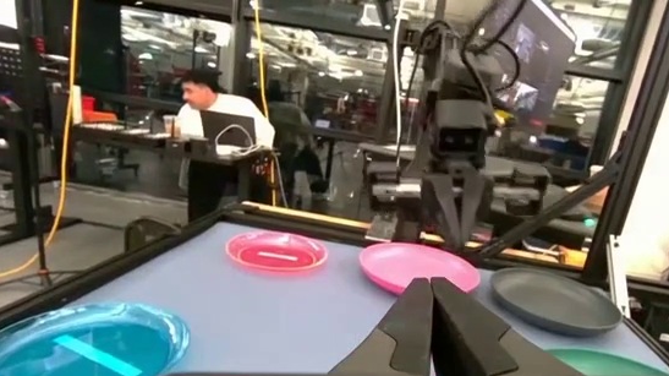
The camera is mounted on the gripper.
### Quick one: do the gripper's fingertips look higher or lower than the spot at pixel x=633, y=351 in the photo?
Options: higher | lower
higher

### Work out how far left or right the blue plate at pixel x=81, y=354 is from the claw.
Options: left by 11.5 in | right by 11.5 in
left by 11.5 in

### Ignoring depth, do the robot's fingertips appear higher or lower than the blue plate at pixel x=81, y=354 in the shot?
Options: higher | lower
higher

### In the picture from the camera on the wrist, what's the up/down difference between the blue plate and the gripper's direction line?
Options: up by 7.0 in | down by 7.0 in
down by 7.0 in

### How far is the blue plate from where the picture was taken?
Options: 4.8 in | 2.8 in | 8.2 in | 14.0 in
14.0 in

